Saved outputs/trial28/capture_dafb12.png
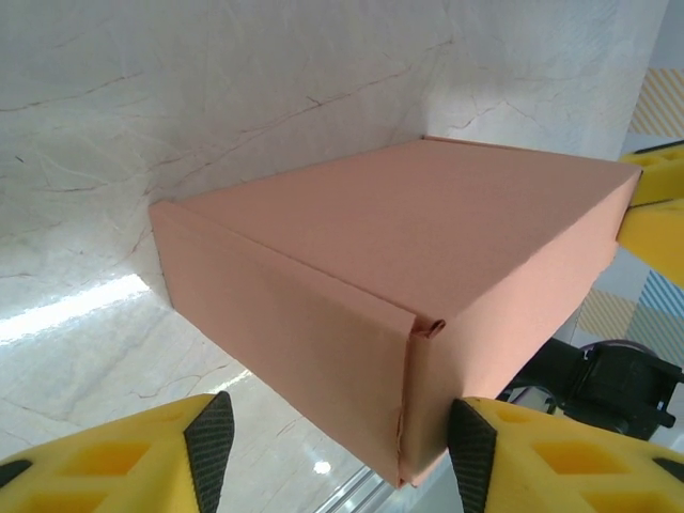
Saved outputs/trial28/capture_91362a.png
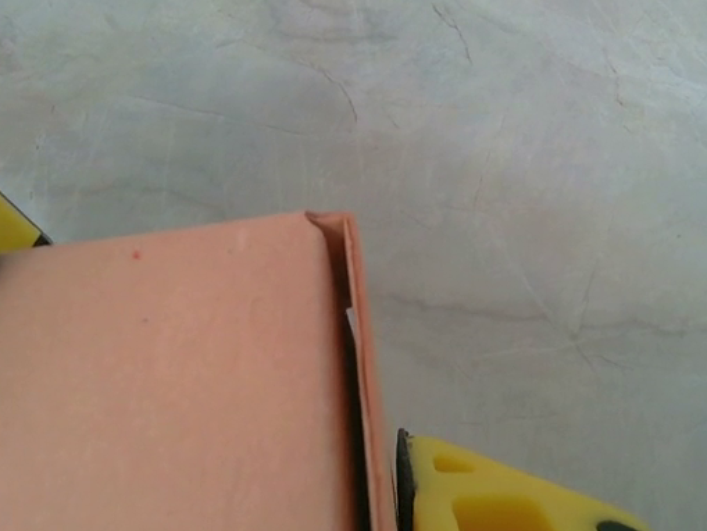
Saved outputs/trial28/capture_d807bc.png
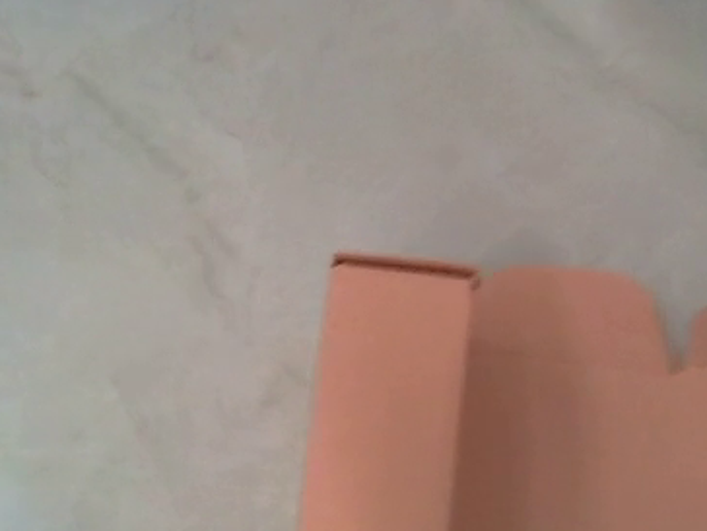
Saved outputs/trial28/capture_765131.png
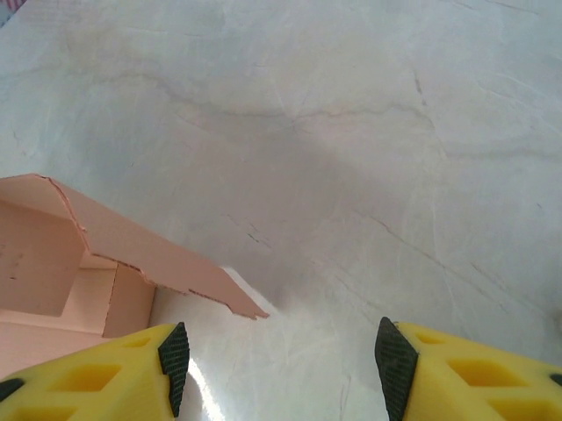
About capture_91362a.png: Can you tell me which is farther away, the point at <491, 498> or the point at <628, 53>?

the point at <628, 53>

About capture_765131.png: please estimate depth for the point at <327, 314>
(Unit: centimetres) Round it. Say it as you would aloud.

fifteen centimetres

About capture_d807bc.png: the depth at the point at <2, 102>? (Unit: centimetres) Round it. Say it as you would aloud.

thirty-two centimetres

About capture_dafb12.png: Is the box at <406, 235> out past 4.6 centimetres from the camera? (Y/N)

Y

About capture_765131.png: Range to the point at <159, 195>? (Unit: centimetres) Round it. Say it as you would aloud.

twenty-two centimetres

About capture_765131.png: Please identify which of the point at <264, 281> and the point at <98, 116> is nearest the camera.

the point at <264, 281>

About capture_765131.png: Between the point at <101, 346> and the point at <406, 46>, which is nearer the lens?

the point at <101, 346>

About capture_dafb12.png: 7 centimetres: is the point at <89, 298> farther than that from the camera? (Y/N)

Y

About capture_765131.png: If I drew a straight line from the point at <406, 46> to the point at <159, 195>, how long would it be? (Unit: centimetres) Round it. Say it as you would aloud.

seventeen centimetres

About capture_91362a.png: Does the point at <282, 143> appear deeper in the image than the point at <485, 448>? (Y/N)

Y

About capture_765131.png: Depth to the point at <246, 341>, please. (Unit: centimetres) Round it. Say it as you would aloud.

sixteen centimetres

